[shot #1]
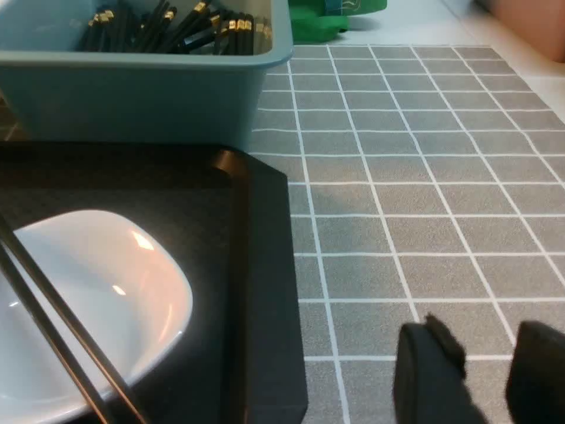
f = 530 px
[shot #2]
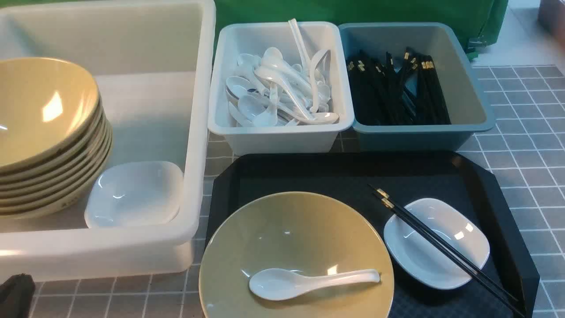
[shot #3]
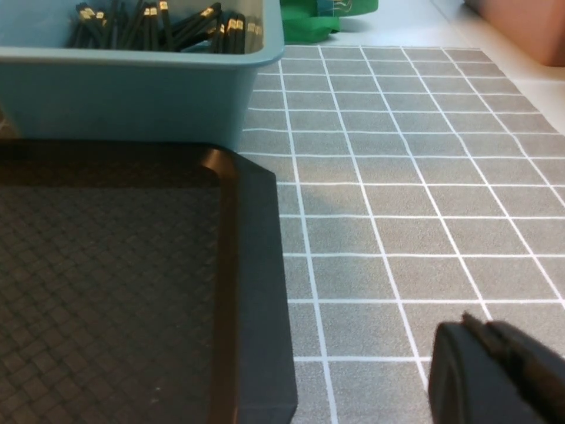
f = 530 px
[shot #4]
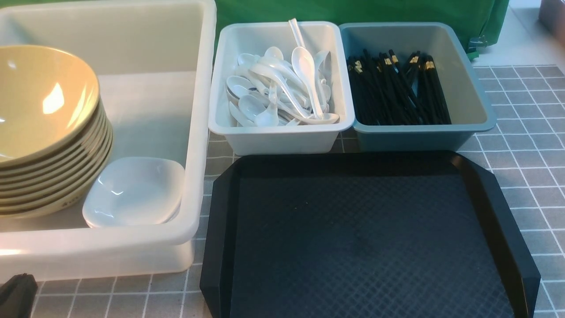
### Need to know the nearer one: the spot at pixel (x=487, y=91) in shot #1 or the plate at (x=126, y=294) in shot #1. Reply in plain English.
For the spot at pixel (x=487, y=91) in shot #1 versus the plate at (x=126, y=294) in shot #1, closer to the camera is the plate at (x=126, y=294) in shot #1.

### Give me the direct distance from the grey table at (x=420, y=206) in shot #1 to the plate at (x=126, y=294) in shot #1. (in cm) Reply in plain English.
Straight-line distance, the grey table at (x=420, y=206) in shot #1 to the plate at (x=126, y=294) in shot #1: 21.5 centimetres.

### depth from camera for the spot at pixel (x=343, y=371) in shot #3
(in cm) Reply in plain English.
The distance between the camera and the spot at pixel (x=343, y=371) in shot #3 comes out to 27.8 centimetres.

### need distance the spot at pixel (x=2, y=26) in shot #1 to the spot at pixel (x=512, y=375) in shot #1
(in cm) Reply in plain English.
distance from the spot at pixel (x=2, y=26) in shot #1 to the spot at pixel (x=512, y=375) in shot #1 is roughly 42.4 centimetres

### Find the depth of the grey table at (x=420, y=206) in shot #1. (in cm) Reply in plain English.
The camera sees the grey table at (x=420, y=206) in shot #1 at a depth of 39.0 centimetres.

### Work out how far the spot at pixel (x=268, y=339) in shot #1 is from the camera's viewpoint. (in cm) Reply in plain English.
The z-distance from the camera to the spot at pixel (x=268, y=339) in shot #1 is 25.6 centimetres.

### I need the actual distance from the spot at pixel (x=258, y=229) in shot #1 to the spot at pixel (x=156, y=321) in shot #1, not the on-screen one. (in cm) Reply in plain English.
The distance of the spot at pixel (x=258, y=229) in shot #1 from the spot at pixel (x=156, y=321) in shot #1 is about 8.4 centimetres.

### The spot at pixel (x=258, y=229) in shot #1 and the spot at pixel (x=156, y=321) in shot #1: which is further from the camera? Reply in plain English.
Of the spot at pixel (x=258, y=229) in shot #1 and the spot at pixel (x=156, y=321) in shot #1, the more distant from the viewpoint is the spot at pixel (x=258, y=229) in shot #1.

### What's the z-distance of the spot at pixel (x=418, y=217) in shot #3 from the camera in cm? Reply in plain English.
From the lens, the spot at pixel (x=418, y=217) in shot #3 is about 38.3 centimetres away.

